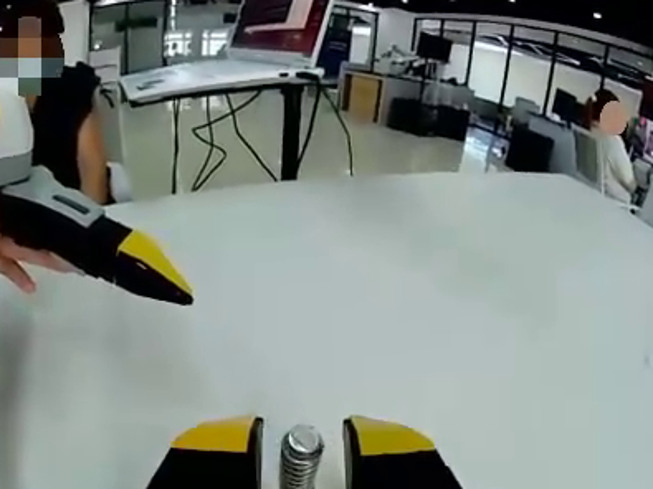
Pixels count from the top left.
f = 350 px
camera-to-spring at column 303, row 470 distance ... 11.2 centimetres
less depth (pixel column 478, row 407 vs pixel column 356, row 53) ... pixel column 478, row 407
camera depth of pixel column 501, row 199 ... 61.7 centimetres
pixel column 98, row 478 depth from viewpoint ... 11.9 centimetres
